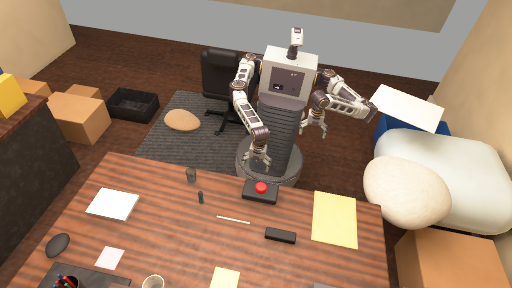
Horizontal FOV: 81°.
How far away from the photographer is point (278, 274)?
143.8 centimetres

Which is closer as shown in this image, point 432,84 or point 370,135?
point 370,135

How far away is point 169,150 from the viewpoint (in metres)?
2.932

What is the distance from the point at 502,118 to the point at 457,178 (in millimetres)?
820

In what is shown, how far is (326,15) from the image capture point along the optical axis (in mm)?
5407

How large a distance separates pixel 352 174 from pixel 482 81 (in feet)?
4.789

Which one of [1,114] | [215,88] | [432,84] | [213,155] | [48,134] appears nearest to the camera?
[1,114]

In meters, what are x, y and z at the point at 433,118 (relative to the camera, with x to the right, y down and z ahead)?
(1.244, -0.179, 2.121)

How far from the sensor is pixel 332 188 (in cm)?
275.3

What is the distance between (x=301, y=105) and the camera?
6.569ft

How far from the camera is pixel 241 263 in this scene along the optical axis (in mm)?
1464

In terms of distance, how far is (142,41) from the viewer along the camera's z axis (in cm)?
439.8

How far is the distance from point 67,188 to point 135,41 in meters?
2.602

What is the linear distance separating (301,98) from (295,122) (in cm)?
16.6

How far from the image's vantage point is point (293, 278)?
1.430 meters

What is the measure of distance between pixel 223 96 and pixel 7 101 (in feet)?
5.175

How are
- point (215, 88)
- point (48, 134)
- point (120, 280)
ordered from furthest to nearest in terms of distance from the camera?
point (215, 88), point (48, 134), point (120, 280)

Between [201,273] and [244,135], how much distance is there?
6.116 feet

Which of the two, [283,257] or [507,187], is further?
[507,187]

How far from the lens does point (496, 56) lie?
8.727 feet

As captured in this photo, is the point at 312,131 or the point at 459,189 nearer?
the point at 459,189

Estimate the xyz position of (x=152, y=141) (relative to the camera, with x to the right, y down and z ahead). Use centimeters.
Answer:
(-102.6, -2.5, 300.1)

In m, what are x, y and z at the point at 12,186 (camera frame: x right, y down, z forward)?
(-1.662, 0.290, 2.067)
